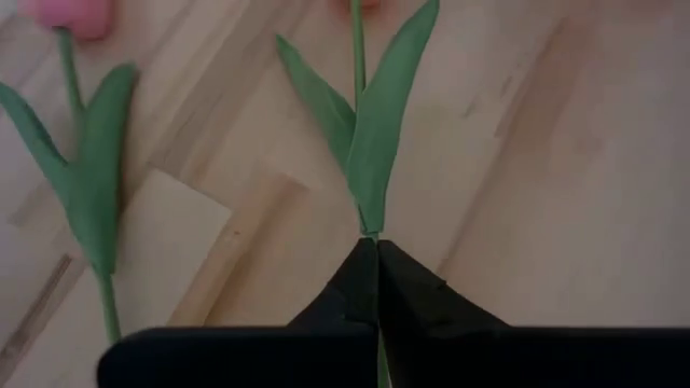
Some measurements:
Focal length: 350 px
From the middle of the image, which direction, right or left, should a sideways sweep go so that it reaches the border having never met the broad green leaf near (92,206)? -> right
Swinging the camera left or right: which one points it more away from the broad green leaf? -> right
